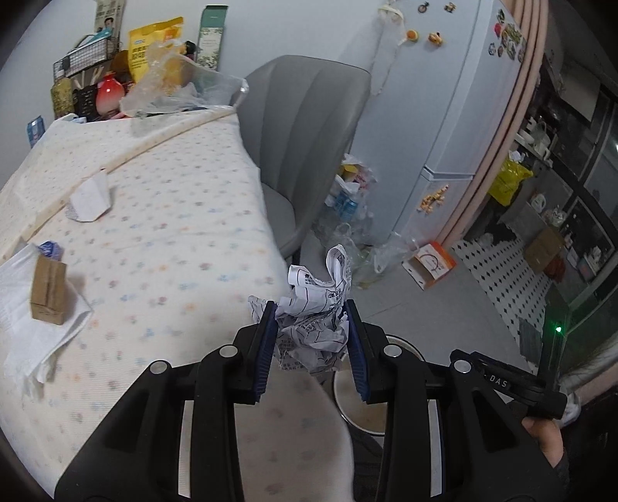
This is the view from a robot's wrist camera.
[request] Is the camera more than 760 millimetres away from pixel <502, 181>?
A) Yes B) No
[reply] A
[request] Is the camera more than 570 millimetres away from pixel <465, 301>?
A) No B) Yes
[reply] B
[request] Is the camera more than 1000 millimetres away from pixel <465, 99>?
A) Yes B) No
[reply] B
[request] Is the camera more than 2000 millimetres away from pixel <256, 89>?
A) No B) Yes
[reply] A
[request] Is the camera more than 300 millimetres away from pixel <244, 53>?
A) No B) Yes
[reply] B
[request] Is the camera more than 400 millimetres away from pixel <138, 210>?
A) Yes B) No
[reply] B
